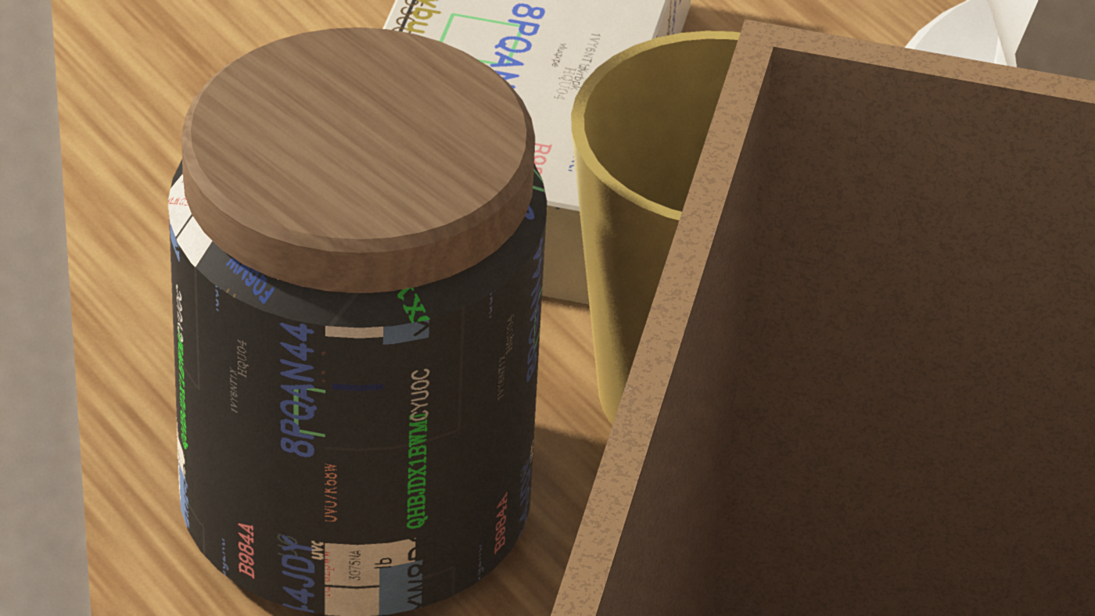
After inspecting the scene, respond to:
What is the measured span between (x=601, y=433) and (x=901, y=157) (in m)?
0.173

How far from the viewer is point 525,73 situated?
35.86 inches

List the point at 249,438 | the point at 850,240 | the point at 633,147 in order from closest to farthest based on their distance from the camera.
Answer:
1. the point at 850,240
2. the point at 249,438
3. the point at 633,147

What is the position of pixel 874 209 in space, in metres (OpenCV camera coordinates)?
(0.066, -0.020, 0.717)

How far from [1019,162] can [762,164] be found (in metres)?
0.052

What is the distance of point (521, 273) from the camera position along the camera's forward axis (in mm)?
760

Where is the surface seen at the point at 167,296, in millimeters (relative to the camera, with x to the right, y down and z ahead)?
(-95, -3, 888)

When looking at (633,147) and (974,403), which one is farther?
(633,147)

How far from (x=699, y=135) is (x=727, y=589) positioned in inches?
4.66

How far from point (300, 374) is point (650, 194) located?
0.136 metres

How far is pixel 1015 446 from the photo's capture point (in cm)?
75.0

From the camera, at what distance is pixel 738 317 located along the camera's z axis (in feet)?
2.401

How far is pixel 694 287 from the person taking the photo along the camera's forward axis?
642 mm

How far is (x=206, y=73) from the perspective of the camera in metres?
0.956

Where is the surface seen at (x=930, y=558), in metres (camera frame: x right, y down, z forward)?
(0.084, 0.055, 0.777)

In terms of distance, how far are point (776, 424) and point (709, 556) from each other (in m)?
0.033

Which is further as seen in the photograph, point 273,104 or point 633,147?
point 633,147

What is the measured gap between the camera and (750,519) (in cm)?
78.3

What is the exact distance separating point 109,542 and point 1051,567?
0.715 feet

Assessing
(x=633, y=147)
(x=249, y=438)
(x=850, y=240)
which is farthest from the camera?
(x=633, y=147)

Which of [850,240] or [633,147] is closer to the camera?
[850,240]

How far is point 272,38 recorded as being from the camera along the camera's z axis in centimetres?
96.8

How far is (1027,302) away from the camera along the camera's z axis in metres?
0.724
